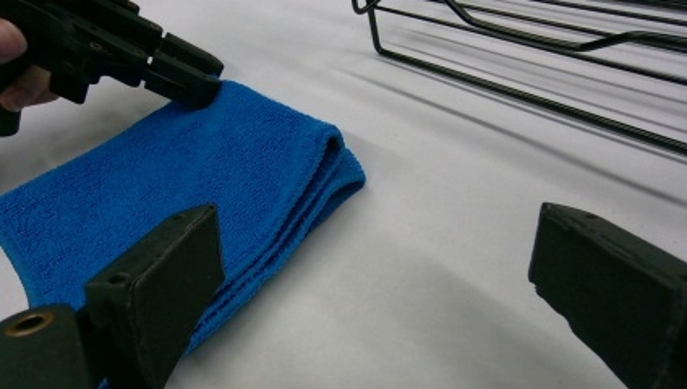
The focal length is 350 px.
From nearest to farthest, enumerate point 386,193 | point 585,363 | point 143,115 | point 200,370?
point 585,363, point 200,370, point 386,193, point 143,115

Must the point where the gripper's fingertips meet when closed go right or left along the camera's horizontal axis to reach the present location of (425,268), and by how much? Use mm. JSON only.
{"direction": "right", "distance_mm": 25}

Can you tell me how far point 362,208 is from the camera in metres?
0.168

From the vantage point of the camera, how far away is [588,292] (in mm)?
75

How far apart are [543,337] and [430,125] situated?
113mm

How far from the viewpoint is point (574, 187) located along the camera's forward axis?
5.93 inches

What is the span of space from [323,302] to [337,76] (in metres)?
0.150

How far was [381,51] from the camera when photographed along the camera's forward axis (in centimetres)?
23.3

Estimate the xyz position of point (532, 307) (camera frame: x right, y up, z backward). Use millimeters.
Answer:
(69, -41, -127)

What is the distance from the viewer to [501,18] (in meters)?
0.232

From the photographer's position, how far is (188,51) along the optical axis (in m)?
0.223

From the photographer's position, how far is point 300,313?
0.144m

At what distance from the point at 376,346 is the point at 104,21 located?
0.765 ft

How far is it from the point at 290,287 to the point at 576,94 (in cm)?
17.2

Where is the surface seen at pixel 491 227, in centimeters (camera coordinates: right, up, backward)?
(6.3, -1.4, -14.8)

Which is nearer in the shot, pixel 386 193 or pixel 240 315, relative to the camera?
pixel 240 315

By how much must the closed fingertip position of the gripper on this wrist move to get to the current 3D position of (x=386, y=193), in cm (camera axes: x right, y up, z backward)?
(1.2, 0.7, -5.7)

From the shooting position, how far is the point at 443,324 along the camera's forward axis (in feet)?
0.426

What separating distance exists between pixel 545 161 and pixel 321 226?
0.108 metres

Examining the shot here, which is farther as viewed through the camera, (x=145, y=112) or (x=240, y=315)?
(x=145, y=112)

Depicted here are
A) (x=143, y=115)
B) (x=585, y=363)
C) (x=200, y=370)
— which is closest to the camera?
(x=585, y=363)

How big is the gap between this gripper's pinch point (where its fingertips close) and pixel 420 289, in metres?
0.047

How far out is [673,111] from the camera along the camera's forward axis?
0.162m

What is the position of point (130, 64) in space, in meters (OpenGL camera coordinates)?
(-0.123, 0.075, -0.203)

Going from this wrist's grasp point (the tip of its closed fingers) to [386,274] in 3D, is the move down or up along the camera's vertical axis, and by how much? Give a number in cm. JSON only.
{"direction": "down", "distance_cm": 2.7}

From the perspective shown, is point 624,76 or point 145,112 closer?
point 624,76

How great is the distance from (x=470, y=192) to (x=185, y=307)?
128 mm
